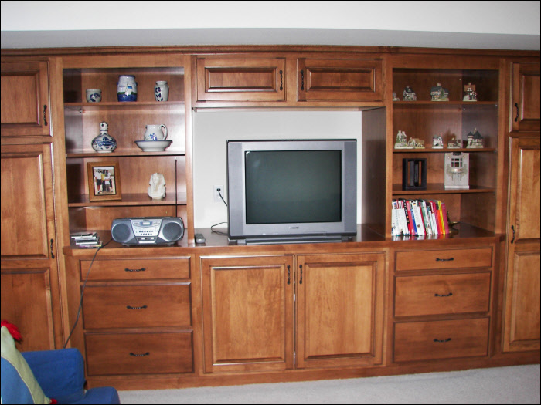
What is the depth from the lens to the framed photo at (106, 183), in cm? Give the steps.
Opposite edges: (104, 161), (104, 200)
Physical span across the line of sight ≈ 23.2 cm
Span in the image = 200 - 161 = 39 px
Focal length ≈ 440 px
Distance from the camera = focal length * physical span / span in the image = 440 * 23.2 / 39 = 261.7 cm
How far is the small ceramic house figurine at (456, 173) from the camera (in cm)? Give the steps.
Opposite edges: (456, 152), (456, 189)
Physical span across the line of sight ≈ 24.1 cm
Span in the image = 189 - 152 = 37 px
Distance from the camera = focal length * physical span / span in the image = 440 * 24.1 / 37 = 286.6 cm
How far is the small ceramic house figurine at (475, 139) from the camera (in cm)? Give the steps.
Opposite edges: (474, 128), (474, 148)
Physical span across the line of sight ≈ 12.2 cm
Span in the image = 148 - 128 = 20 px
Distance from the camera = focal length * physical span / span in the image = 440 * 12.2 / 20 = 268.4 cm
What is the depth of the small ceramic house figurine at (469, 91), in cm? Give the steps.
Opposite edges: (469, 82), (469, 101)
Physical span across the line of sight ≈ 12.0 cm
Span in the image = 101 - 82 = 19 px
Distance from the camera = focal length * physical span / span in the image = 440 * 12.0 / 19 = 277.9 cm
